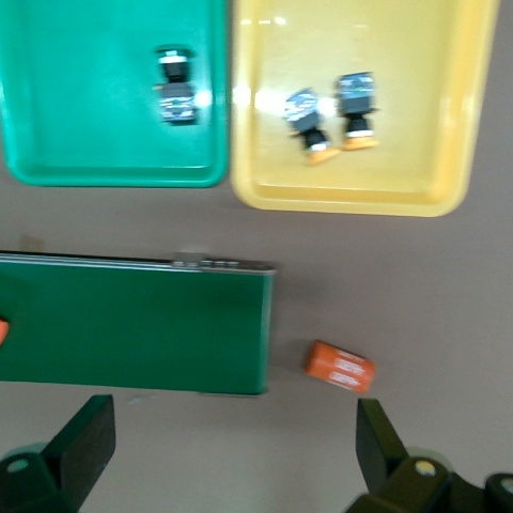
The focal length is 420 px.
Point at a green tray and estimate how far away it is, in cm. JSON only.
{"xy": [77, 72], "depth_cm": 46.1}
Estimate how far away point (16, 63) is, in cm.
45.4
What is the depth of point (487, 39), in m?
0.45
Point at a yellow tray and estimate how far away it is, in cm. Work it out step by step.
Pixel: (424, 48)
Edge pixels: (234, 105), (480, 108)
Apparent size = √((480 - 234)² + (108 - 105)²) = 246 px
Actual size ≈ 27.8 cm
Distance = focal length · actual size / apparent size = 420 · 27.8 / 246 = 47.5 cm
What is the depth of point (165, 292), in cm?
46.1
